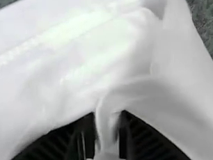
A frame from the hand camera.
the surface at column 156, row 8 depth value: 12.4 centimeters
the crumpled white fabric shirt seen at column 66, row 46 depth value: 12.1 centimeters
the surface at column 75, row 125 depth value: 11.9 centimeters
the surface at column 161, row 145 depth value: 10.7 centimeters
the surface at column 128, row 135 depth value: 11.2 centimeters
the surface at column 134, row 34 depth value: 12.2 centimeters
